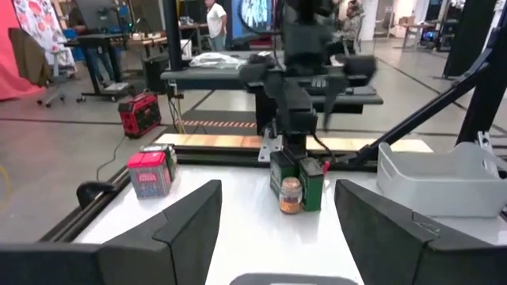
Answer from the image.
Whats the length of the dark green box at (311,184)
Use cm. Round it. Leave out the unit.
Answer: 10
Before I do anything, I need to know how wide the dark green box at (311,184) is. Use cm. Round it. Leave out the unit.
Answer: 4
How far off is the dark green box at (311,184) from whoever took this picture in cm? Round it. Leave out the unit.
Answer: 44
